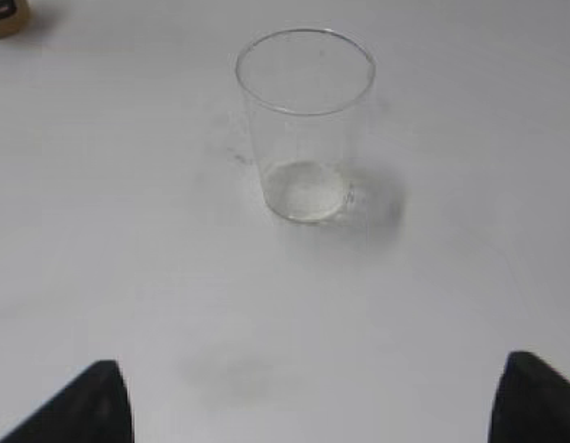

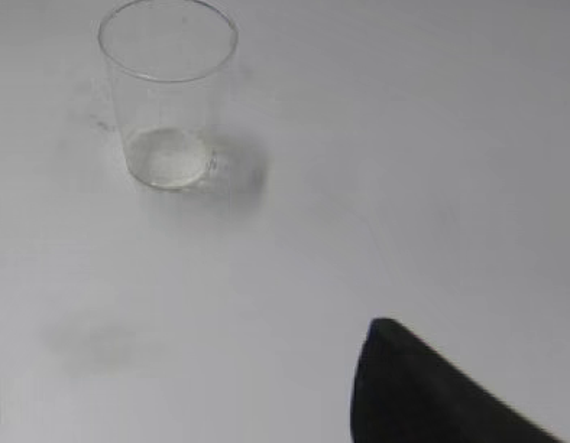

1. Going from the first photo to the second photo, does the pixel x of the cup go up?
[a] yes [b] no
[b] no
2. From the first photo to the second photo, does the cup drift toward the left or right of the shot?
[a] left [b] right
[a] left
